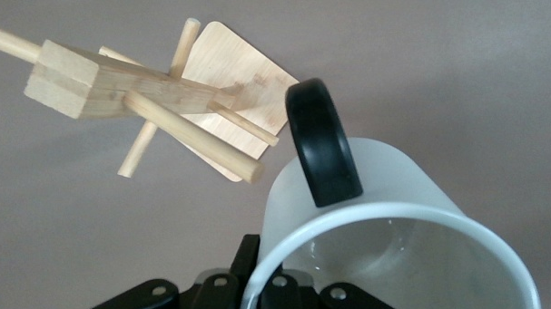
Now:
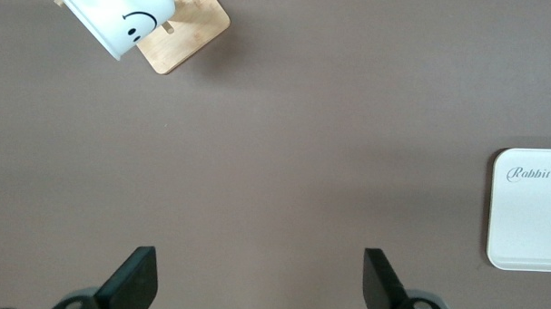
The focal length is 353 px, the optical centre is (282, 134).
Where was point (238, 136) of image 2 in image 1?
hidden
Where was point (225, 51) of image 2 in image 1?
hidden
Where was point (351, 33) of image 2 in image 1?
[463, 56]
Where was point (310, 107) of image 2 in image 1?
[439, 164]
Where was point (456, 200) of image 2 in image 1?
out of view
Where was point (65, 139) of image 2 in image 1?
hidden
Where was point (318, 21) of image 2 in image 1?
[416, 55]
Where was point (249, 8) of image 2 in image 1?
[324, 66]
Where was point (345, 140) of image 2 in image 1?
[495, 192]
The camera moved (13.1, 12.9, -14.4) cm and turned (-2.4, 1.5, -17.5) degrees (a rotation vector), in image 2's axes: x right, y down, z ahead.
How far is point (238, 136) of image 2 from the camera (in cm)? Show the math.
In image 1: hidden, so can't triangulate
Estimated depth ≈ 63.6 cm
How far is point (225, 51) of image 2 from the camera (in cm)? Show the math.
In image 1: hidden, so can't triangulate
Estimated depth ≈ 62.4 cm
